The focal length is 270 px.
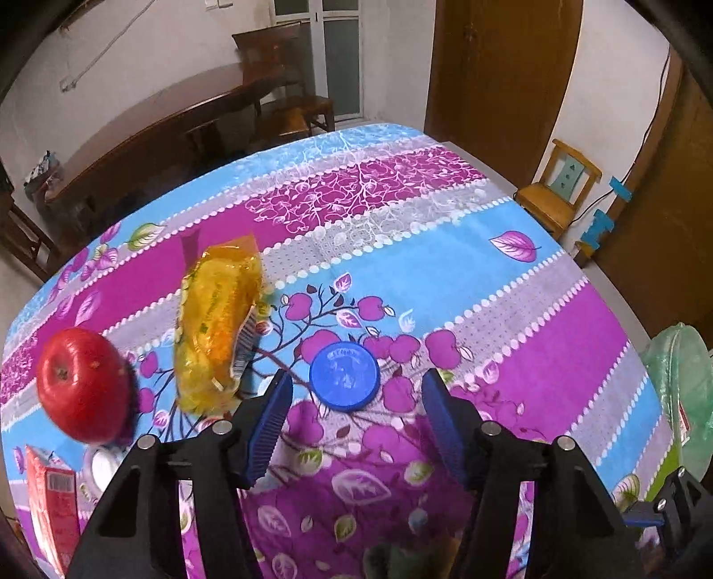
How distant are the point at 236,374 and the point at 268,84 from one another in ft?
3.031

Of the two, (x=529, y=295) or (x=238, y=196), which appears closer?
(x=529, y=295)

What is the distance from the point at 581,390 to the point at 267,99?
2.010 metres

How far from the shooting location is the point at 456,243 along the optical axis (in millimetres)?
212

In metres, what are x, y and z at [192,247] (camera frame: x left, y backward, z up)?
(0.148, -0.212, 0.050)

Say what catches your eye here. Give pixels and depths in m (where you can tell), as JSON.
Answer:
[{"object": "yellow wrapper", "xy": [217, 321], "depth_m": 0.136}, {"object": "blue lid", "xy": [344, 375], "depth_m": 0.147}, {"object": "red box", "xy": [52, 501]}]

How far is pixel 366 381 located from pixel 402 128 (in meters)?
0.347

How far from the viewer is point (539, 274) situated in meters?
0.197

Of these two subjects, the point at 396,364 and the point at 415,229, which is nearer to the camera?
the point at 396,364

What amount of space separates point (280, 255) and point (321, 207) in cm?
6.2

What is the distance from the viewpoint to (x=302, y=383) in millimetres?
155

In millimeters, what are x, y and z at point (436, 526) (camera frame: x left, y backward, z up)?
(-44, -109, -124)

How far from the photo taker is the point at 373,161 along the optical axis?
0.273 meters

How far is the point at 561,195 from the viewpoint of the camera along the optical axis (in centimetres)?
94.3

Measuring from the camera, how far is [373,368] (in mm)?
148

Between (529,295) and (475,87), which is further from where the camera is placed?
(475,87)

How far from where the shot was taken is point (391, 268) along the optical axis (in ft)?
0.647

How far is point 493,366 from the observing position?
158mm
